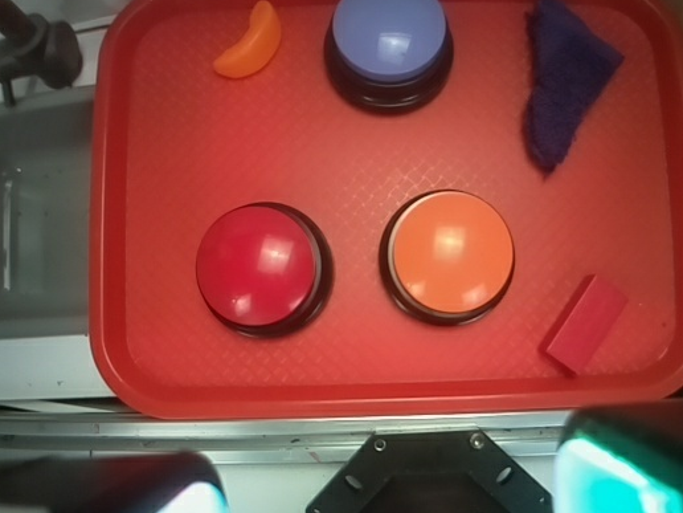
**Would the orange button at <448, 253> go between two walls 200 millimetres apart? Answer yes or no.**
yes

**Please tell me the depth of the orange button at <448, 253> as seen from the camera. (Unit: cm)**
26.2 centimetres

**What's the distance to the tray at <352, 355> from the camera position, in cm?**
29.2 centimetres

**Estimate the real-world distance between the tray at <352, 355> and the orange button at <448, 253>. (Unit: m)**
0.092 metres

